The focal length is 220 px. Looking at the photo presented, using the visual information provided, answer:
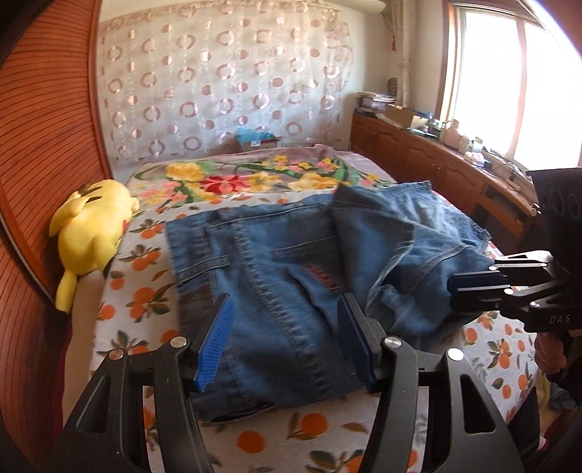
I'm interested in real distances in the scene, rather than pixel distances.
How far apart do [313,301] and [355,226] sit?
9.6cm

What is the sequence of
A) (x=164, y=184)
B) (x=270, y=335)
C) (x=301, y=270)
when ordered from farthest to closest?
(x=164, y=184), (x=301, y=270), (x=270, y=335)

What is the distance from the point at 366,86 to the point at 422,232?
7.357ft

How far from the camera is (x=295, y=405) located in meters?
0.13

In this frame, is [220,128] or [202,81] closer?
[202,81]

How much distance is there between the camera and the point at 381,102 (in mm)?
1597

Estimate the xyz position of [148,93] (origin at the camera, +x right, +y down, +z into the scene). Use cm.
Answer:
(-108.8, -119.2, 123.6)

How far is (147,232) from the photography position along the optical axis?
28.4 centimetres

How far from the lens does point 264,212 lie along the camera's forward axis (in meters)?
0.25

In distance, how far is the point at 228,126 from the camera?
167.2cm

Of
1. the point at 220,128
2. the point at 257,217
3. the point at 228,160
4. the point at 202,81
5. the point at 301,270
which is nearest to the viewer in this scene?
the point at 301,270

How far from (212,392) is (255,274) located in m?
0.11

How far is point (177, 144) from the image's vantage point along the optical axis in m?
1.61

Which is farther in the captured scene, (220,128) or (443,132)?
(220,128)

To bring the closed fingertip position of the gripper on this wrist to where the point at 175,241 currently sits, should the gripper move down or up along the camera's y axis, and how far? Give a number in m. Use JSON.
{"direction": "up", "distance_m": 0.038}

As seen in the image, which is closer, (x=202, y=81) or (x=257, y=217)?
(x=257, y=217)

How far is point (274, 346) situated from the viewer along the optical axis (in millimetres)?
148

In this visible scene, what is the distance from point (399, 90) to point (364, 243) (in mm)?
2150

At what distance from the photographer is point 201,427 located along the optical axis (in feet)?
0.39

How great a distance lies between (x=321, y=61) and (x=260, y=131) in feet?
2.83

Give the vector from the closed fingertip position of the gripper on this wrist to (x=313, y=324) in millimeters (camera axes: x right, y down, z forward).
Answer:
(21, 28, 35)

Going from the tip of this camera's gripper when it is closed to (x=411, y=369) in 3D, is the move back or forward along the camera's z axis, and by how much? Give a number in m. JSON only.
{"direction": "back", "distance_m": 0.074}

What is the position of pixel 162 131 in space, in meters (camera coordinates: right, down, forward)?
(-1.016, -0.928, 1.496)

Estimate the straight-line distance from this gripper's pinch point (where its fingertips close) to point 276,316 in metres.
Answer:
0.05

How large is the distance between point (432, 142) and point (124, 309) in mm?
1773

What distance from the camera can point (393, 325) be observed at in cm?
16.1

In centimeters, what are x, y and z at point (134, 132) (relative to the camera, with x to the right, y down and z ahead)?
(-125.8, -93.1, 139.2)
